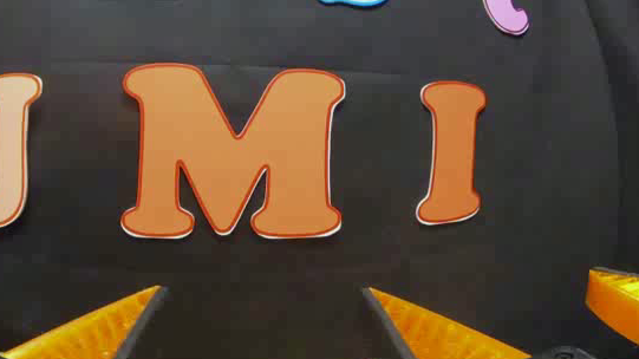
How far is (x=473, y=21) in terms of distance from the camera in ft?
2.26

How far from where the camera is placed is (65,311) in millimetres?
553

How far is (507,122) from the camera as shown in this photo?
72.9 centimetres

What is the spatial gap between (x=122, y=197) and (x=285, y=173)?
0.27 meters

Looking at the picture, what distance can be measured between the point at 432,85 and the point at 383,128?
5.38 inches

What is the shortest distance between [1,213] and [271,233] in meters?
0.49

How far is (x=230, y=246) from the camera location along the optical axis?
610 millimetres

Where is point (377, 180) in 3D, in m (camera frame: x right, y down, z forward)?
(0.103, 0.003, 0.668)

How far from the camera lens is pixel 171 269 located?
592 mm

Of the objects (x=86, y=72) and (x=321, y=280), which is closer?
(x=86, y=72)

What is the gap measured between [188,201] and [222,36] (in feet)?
1.04

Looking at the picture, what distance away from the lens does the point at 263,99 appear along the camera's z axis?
58.7cm

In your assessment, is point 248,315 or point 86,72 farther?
point 248,315

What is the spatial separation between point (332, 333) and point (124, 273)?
40.8cm

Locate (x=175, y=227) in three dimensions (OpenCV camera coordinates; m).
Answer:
(-0.230, 0.094, 0.579)

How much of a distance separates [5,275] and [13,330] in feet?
0.50

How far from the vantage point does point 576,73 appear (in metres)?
0.78

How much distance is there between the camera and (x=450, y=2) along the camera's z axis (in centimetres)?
67.1

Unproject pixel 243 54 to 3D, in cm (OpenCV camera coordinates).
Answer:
(-12.2, -23.2, 58.1)

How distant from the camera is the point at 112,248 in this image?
1.839 feet
